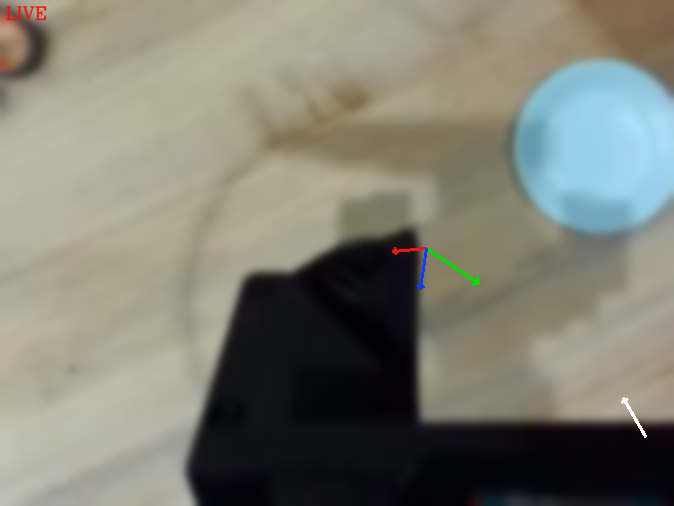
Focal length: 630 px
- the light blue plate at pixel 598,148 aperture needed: 11.7 cm
